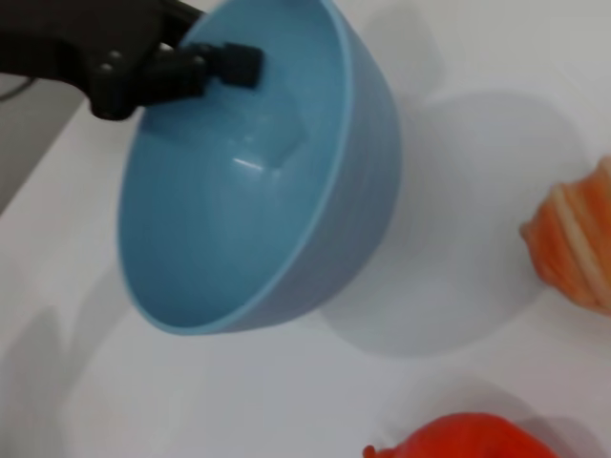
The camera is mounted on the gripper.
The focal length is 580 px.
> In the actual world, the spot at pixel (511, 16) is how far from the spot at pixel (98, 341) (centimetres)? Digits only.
37.6
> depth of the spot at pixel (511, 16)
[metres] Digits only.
0.362
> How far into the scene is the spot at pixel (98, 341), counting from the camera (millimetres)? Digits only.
456
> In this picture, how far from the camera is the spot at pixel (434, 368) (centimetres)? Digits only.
27.6
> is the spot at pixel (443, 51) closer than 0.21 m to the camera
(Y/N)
N
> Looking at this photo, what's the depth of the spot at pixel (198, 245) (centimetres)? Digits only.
33.9
